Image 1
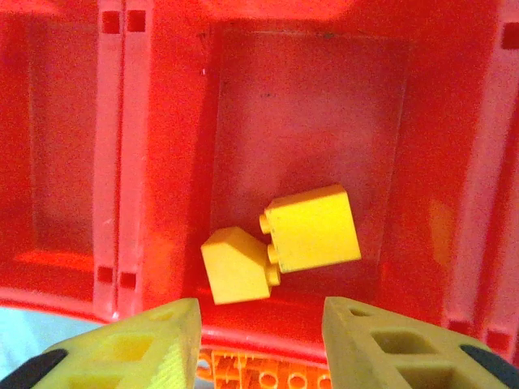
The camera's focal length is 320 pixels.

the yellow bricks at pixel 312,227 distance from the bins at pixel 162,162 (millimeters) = 72
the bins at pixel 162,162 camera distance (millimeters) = 121
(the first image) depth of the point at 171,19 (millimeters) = 114
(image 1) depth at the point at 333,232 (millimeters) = 146
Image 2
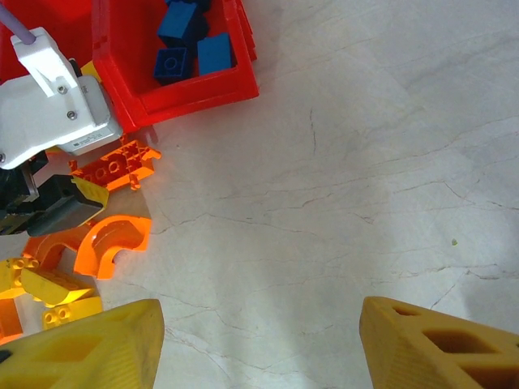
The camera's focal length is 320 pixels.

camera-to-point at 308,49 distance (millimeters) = 305
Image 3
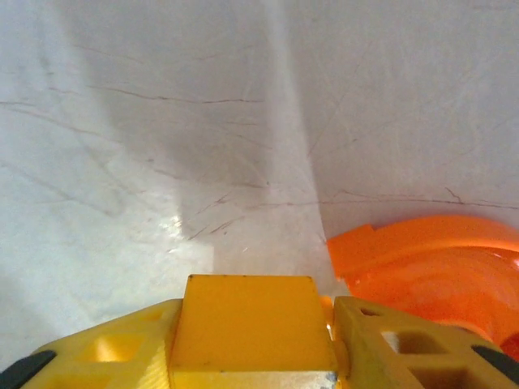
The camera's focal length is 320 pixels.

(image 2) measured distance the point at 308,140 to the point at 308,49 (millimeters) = 93
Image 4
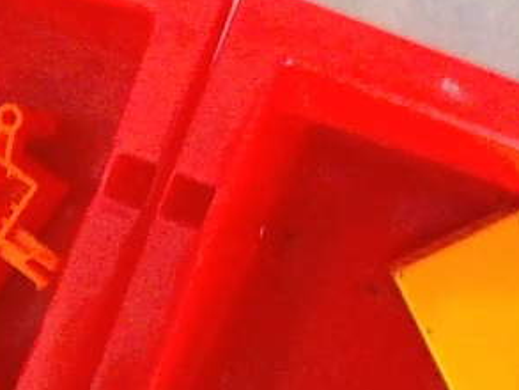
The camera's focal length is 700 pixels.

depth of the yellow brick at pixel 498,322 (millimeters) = 141
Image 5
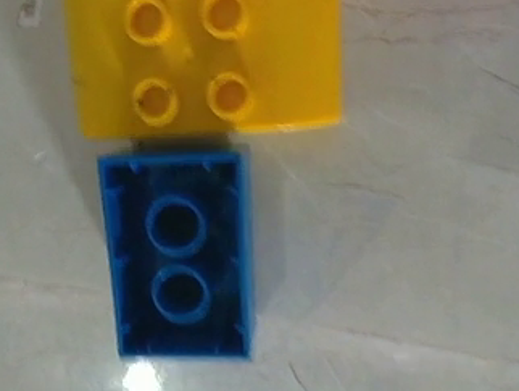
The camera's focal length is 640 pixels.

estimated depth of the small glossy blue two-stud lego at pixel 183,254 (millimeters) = 141
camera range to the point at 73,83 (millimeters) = 149
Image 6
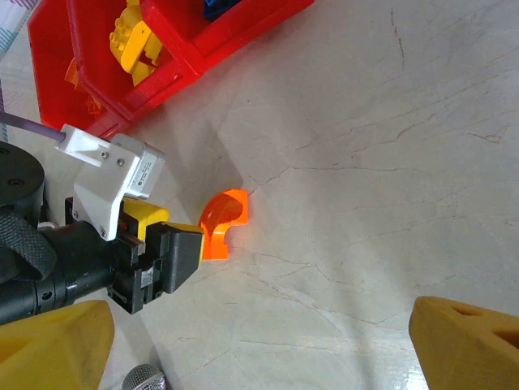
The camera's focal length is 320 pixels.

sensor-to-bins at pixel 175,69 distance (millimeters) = 303
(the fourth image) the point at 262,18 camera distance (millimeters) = 104
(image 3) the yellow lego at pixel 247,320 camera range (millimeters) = 86
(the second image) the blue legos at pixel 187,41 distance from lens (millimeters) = 311
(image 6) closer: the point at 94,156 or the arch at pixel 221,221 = point at 94,156
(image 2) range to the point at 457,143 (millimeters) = 253
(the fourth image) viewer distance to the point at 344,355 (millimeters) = 175
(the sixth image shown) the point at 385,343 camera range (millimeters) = 235
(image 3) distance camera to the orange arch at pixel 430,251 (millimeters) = 93
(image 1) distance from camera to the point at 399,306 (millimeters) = 138
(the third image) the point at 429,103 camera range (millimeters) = 88
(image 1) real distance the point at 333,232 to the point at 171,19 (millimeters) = 109
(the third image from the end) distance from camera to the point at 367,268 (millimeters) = 173
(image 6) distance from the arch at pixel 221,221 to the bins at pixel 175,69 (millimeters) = 151
